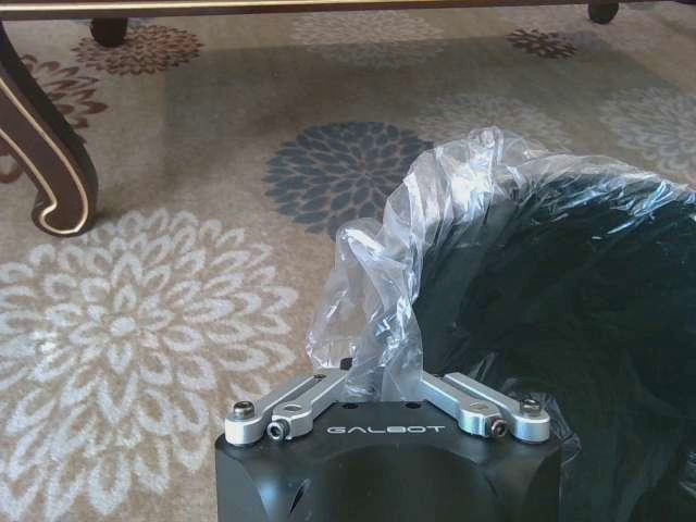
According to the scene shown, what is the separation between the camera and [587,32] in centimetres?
136.9

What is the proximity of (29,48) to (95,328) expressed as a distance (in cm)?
90.2

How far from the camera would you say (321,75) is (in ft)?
3.447

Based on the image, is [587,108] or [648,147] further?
[587,108]

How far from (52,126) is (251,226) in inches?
11.44

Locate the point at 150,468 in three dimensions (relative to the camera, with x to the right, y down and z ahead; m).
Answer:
(-0.210, 0.212, 0.450)

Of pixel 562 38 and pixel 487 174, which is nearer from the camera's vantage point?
pixel 487 174

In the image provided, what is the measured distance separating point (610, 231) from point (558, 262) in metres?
0.028

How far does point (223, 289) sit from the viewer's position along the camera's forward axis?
607mm

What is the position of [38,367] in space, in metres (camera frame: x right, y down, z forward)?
(-0.375, 0.121, 0.514)

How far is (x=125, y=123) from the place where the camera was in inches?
33.90

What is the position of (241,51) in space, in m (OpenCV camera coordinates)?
(-0.280, -0.559, 1.108)

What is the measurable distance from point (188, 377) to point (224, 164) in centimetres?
42.8

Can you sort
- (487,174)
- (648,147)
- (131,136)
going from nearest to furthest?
1. (487,174)
2. (131,136)
3. (648,147)

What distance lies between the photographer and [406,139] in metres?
0.886

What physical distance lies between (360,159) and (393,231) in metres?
0.688

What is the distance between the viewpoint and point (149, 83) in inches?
38.24

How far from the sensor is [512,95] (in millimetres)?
1049

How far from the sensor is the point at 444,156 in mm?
201

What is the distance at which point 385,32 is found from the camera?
4.124 feet

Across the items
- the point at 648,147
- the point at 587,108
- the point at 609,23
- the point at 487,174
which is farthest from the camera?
the point at 609,23

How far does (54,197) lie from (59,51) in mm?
678

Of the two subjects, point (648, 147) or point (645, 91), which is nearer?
point (648, 147)
